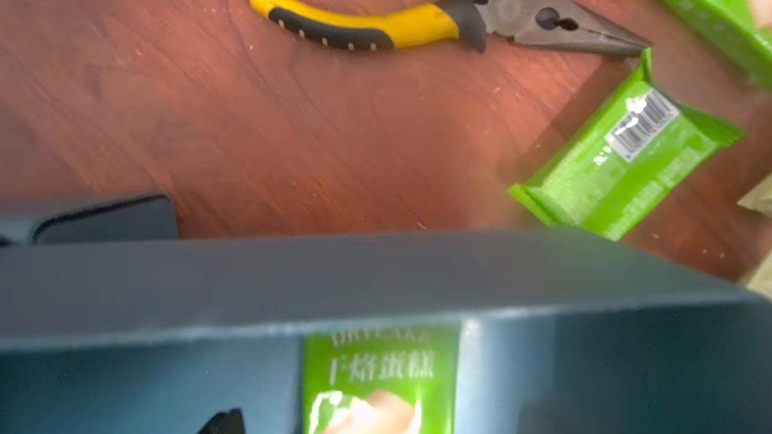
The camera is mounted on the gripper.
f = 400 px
[request] What 3D move, in the hand's own frame, puts the fingertips on the yellow-handled pliers?
[reply] 0.058 meters right, 0.075 meters up, 0.108 meters forward
[request] how far do the fingers have to go forward to get to the bright green cookie packet seen at [378, 387]
[reply] around 0.032 meters
[request] hand lined up w/ the bright green cookie packet seen at [378, 387] to within 0.01 meters? Reply YES or NO.
[reply] NO
